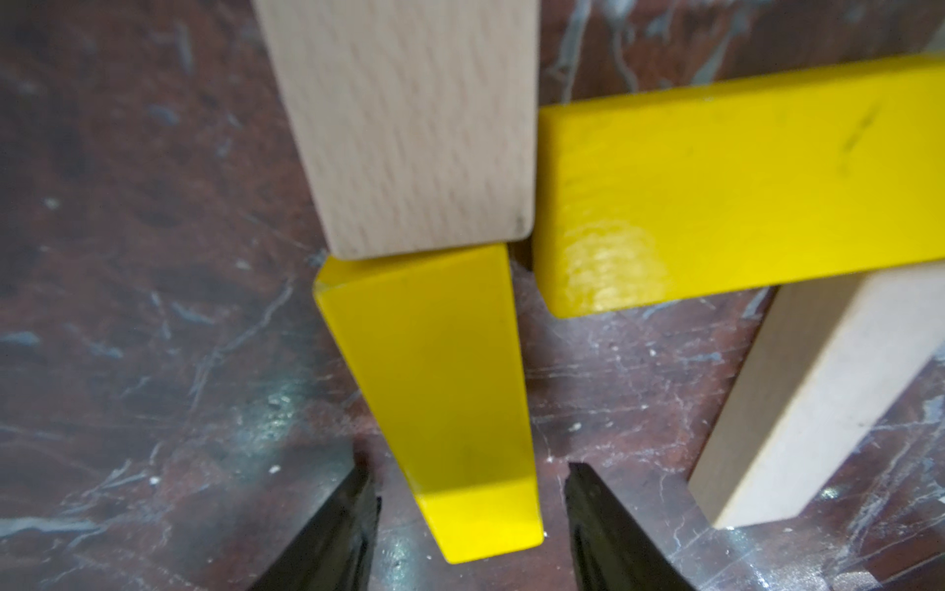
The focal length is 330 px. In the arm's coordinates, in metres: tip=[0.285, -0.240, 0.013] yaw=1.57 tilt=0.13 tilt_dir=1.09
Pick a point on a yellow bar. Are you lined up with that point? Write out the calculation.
Yellow bar: at (439, 368)
Going straight down, the gripper lands at: (471, 481)
Error right in the picture ≈ -0.007 m
Error up in the picture ≈ 0.052 m
Picture right, in the arm's axes = (cos(yaw), sin(yaw)) = (cos(1.57), sin(1.57)) = (0.001, 1.000)
Picture up, in the arm's axes = (-sin(yaw), cos(yaw)) = (-1.000, 0.001)
Move = error right × picture right + error up × picture up = -0.007 × (0.001, 1.000) + 0.052 × (-1.000, 0.001) = (-0.052, -0.007) m
Target = tip + move = (0.285, -0.240) + (-0.052, -0.007) = (0.233, -0.247) m
Length of the move = √((-0.052)² + (-0.007)²) = 0.052 m
Lined up (within 0.02 m)? 0.052 ≥ 0.02, so no
